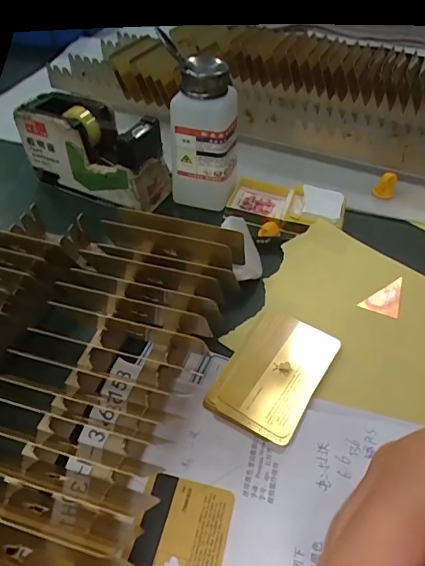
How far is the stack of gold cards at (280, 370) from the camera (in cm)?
28.9
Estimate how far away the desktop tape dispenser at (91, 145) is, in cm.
40.9
